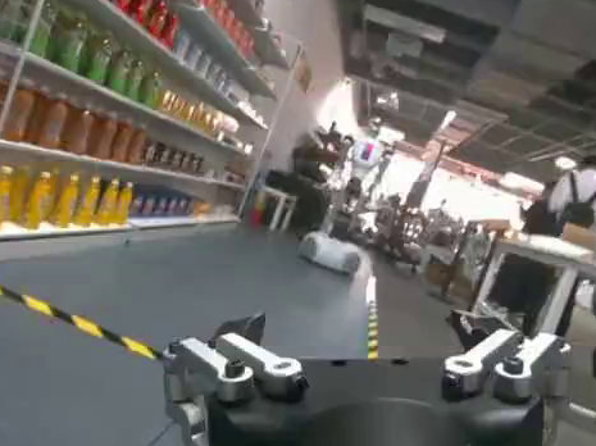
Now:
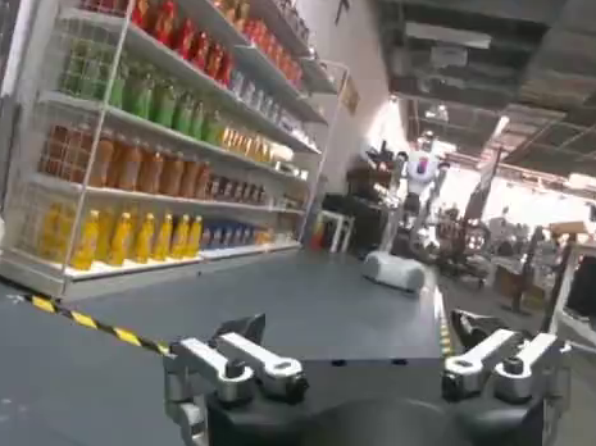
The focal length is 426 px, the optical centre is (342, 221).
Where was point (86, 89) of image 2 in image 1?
[2, 30]
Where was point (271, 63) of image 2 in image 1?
[220, 29]
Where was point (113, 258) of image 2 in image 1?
[27, 219]
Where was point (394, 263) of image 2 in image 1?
[332, 245]
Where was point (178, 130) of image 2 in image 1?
[112, 88]
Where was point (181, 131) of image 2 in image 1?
[114, 89]
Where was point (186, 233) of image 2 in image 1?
[115, 199]
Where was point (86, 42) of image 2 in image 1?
out of view
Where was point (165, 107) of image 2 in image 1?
[98, 61]
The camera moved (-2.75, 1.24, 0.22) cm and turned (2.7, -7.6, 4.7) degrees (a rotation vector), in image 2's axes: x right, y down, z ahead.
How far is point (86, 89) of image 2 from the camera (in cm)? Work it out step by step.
In image 1: (2, 30)
Lens distortion: small
Corrected for the turn = (2, 30) rotated by (-2.7, 7.6, -4.7) degrees = (79, 92)
Disparity in x = 79 − 86 = -7 px, too small to triangulate
Estimated depth ≈ 147.1 cm
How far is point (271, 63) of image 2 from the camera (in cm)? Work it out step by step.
In image 1: (220, 29)
Lens distortion: small
Corrected for the turn = (220, 29) rotated by (-2.7, 7.6, -4.7) degrees = (267, 66)
Disparity in x = 267 − 271 = -4 px, too small to triangulate
Estimated depth ≈ 250.3 cm
